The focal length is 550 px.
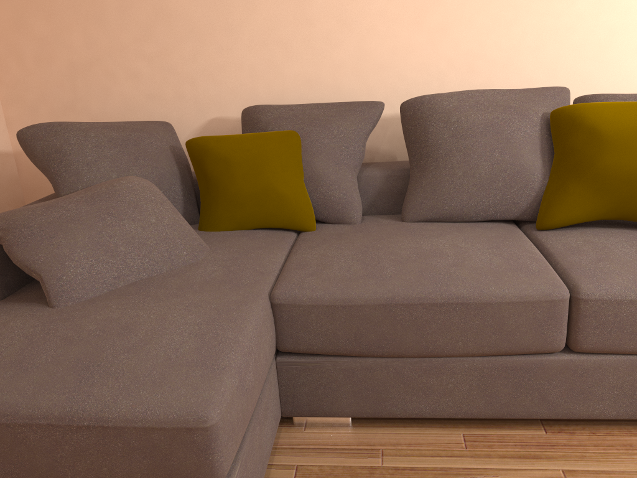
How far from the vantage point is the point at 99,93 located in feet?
10.5

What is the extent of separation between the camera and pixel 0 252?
2.03m

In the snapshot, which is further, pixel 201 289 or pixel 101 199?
pixel 101 199

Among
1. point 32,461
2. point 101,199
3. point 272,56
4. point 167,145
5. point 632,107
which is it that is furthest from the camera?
point 272,56

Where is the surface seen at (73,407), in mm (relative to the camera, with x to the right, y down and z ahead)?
(-598, 412, 1344)

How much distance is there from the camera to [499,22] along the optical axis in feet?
9.37

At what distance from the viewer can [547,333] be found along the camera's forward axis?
1815mm

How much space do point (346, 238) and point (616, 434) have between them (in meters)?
1.22

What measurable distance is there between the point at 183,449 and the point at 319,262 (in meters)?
0.94

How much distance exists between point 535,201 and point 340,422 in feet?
4.07

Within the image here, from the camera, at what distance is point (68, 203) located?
2.06 metres

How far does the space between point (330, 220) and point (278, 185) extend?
30 cm

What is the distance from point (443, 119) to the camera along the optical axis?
2475 mm

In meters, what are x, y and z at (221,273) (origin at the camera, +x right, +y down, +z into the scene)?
(-0.36, 0.13, 2.04)

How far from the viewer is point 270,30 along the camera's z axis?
2990mm

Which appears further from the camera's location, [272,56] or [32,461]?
[272,56]

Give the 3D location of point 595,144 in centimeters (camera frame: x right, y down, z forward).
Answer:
(110, -37, 219)

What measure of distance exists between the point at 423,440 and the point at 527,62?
2.03 meters

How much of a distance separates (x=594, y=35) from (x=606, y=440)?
202 centimetres

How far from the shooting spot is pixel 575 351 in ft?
6.07

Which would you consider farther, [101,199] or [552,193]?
[552,193]

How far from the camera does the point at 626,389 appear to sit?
1.85m

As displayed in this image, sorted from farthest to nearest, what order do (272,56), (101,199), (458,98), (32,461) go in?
(272,56), (458,98), (101,199), (32,461)
